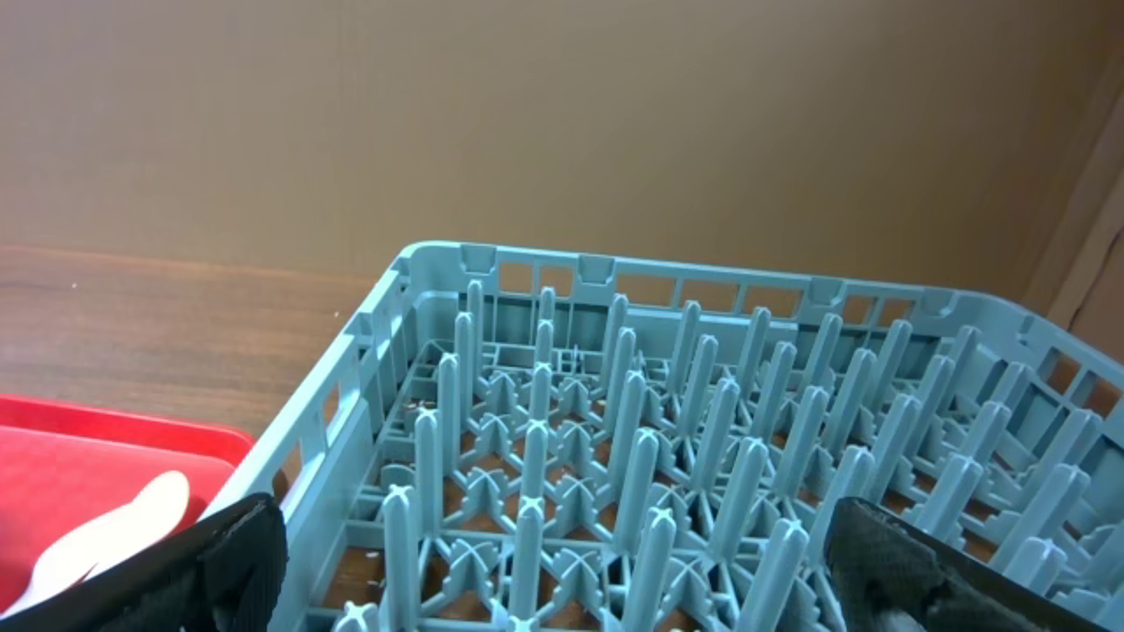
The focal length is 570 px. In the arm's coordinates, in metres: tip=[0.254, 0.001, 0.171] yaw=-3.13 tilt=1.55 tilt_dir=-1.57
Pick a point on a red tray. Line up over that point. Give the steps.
Red tray: pixel (83, 455)
Going straight down, the gripper lands: below the picture
Offset right in the picture ~ -0.273 m
Offset up in the picture ~ 0.200 m
Picture right, in the arm's axes = (cos(yaw), sin(yaw)) = (cos(-3.13), sin(-3.13)) = (-1.000, -0.012)
Picture up, in the arm's axes = (-sin(yaw), cos(yaw)) = (0.012, -1.000)
Move = offset right * picture right + offset up * picture up = -0.273 * (-1.000, -0.012) + 0.200 * (0.012, -1.000) = (0.275, -0.197) m
Target = tip + move = (0.254, 0.001) + (0.275, -0.197) = (0.529, -0.196) m
Distance to move = sqrt(0.275**2 + (-0.197)**2) = 0.338 m
Lined up before moving (within 0.02 m)? 0.338 >= 0.02, so no
